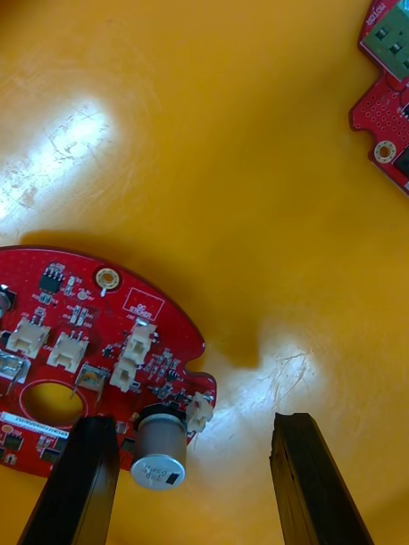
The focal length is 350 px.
The distance from the camera to pixel 12,317 is 95 millimeters.
The z-distance from the camera to pixel 269,372 is 125 millimeters.
The extra depth of pixel 370,375 over pixel 196,224 is 24 millimeters.
Pixel 269,372 and the board at pixel 80,339 are 65 millimeters apart.
When the board at pixel 80,339 and pixel 229,507 are compared by distance to the camera, the closer is the board at pixel 80,339.
Looking through the camera, pixel 78,249 is about 104 millimeters away.
